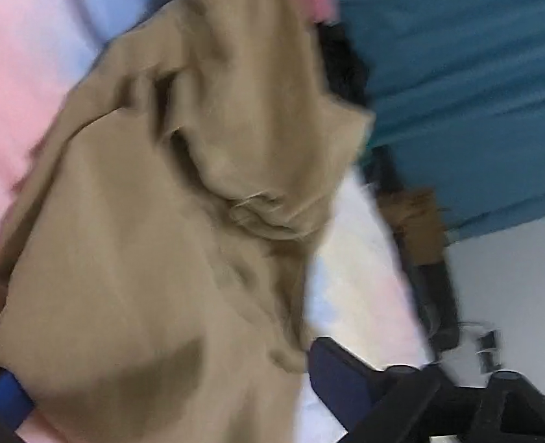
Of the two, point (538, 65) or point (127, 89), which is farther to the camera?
point (538, 65)

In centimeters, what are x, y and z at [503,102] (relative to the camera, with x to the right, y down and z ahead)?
(96.2, -47.7, 178.4)

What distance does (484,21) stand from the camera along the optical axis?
63.37 inches

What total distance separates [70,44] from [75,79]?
2.3 cm

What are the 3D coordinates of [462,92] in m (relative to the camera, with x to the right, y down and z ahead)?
(0.786, -0.511, 1.806)

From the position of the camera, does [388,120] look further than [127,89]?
Yes

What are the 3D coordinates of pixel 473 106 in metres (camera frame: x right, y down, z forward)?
(0.833, -0.460, 1.819)

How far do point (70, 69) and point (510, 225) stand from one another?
227.4cm

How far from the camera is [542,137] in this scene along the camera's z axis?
1888 millimetres

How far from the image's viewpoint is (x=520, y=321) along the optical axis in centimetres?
177.0

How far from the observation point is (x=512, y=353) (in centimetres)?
169.4

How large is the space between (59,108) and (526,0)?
6.149ft

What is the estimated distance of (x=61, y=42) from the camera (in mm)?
225

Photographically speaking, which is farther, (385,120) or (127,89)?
(385,120)

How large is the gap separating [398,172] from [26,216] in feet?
6.693

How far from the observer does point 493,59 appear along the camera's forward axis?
1697 mm

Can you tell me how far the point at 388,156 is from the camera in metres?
2.022

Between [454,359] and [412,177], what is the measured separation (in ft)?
2.631

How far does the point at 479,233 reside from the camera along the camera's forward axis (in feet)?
7.200

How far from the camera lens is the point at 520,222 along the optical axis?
209.6cm

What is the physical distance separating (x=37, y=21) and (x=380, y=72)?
5.744ft
